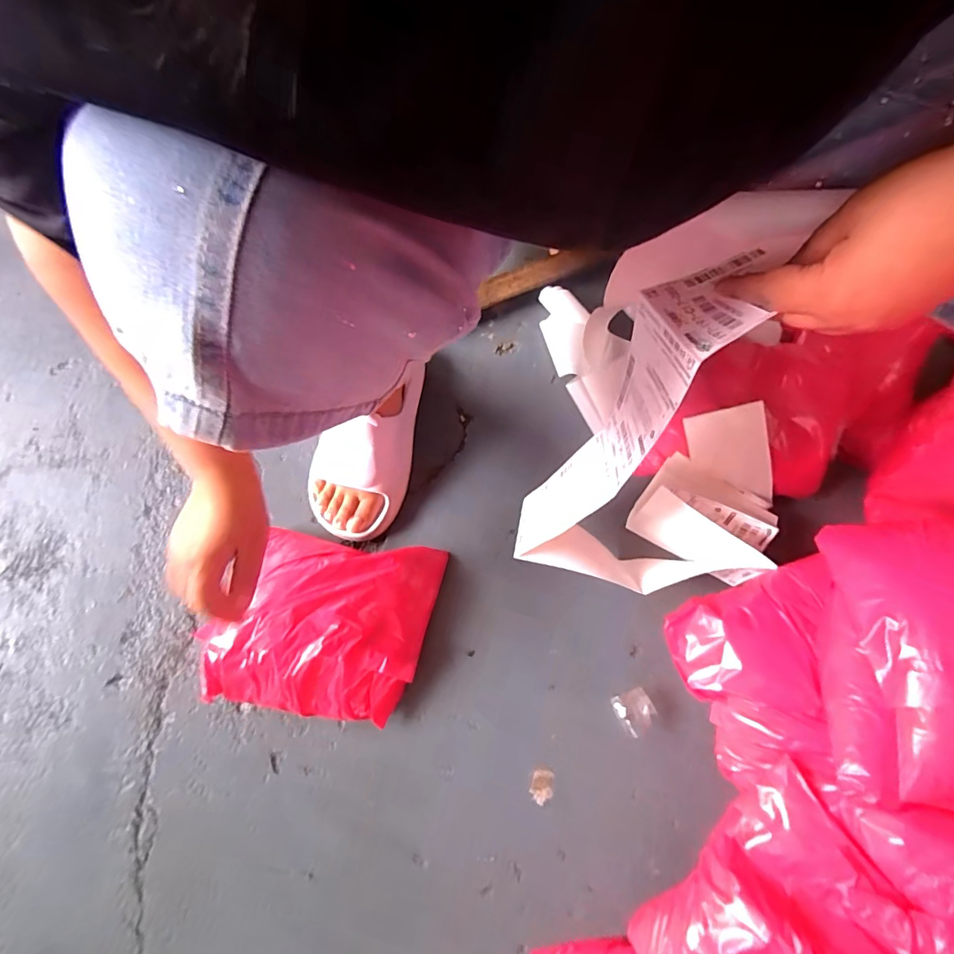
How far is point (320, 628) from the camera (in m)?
0.454
